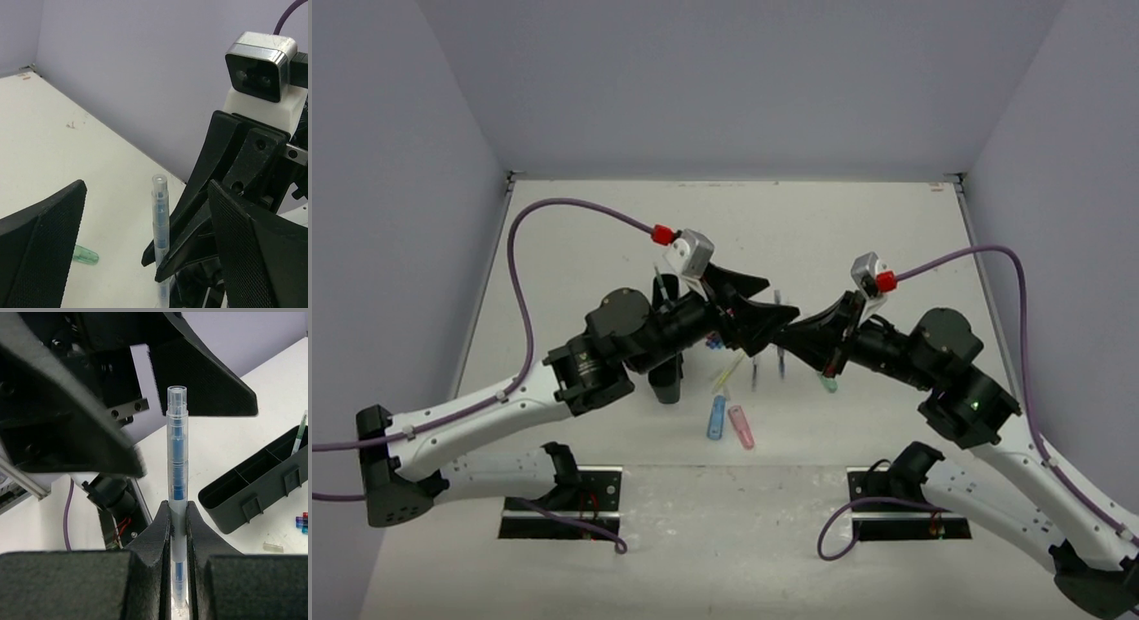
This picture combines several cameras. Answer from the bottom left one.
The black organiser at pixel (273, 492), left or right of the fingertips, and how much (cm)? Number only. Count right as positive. 16.9
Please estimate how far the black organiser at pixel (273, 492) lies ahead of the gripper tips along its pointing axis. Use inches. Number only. 7.3
